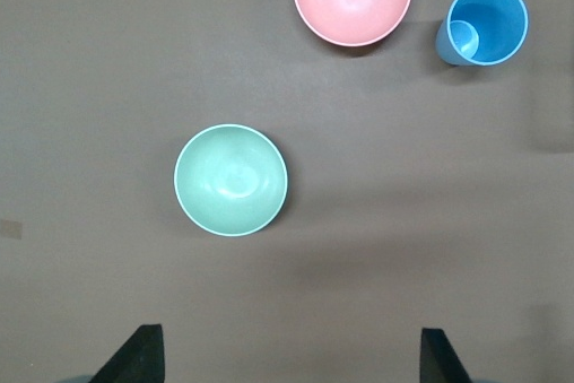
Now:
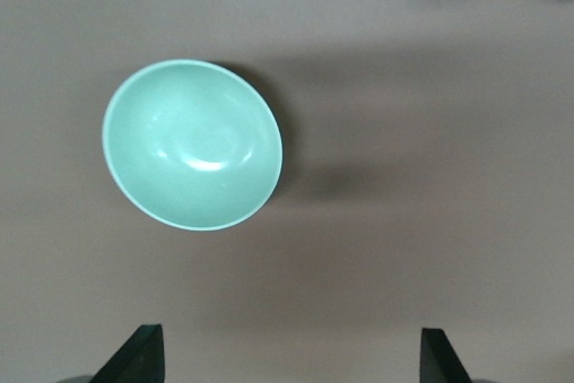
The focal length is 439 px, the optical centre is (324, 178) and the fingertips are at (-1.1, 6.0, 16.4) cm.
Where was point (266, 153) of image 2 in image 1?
[276, 185]
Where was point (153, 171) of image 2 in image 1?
[202, 198]
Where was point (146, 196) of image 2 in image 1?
[197, 214]
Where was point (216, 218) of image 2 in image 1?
[241, 228]
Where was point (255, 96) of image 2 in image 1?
[271, 146]
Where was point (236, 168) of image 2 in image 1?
[256, 197]
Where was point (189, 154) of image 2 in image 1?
[225, 188]
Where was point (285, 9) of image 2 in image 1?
[287, 96]
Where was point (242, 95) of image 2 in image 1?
[262, 147]
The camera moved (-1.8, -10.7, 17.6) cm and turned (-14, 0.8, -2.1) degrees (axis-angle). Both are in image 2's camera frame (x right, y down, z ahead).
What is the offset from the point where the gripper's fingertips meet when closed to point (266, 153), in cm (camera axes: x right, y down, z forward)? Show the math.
In image 1: (276, 185)
Lens distortion: small
Without the rotation = (276, 185) rotated by (14, -0.8, 2.1) degrees = (270, 74)
Shift in y = 74 - 153 = -79 px
Pixels from centre = 74 - 178 = -104 px
Depth = (focal length * move down - pixels from centre * move ahead) / shift = (439 * (-10.7) - (-104) * 17.6) / (-79) = (-4697.3 - (-1830.4)) / (-79) = -2866.9 / (-79) = 36.3 cm
Right of the camera = (x - centre x) * depth / focal length = (266 - 324) * 36.3 / 439 = -4.8 cm
Down from the camera = (y - centre y) * depth / focal length = (153 - 178) * 36.3 / 439 = -2.1 cm
Offset = (right, down, depth) - fingertips = (-4.8, -2.1, 36.3) - (-1.1, 6.0, 16.4) = (-3.7, -8.1, 19.9) cm
Between the fingers? no
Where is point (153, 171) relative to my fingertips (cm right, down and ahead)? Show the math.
In image 1: (202, 198)
Lens distortion: small
Without the rotation = (202, 198) rotated by (14, -0.8, 2.1) degrees = (194, 85)
Shift in y = 85 - 171 = -86 px
Pixels from centre = 85 - 178 = -93 px
Depth = (focal length * move down - pixels from centre * move ahead) / shift = (439 * (-10.7) - (-93) * 17.6) / (-86) = (-4697.3 - (-1636.8)) / (-86) = -3060.5 / (-86) = 35.6 cm
Right of the camera = (x - centre x) * depth / focal length = (153 - 324) * 35.6 / 439 = -13.9 cm
Down from the camera = (y - centre y) * depth / focal length = (171 - 178) * 35.6 / 439 = -0.6 cm
Offset = (right, down, depth) - fingertips = (-13.9, -0.6, 35.6) - (-1.1, 6.0, 16.4) = (-12.8, -6.6, 19.2) cm
Between the fingers? no
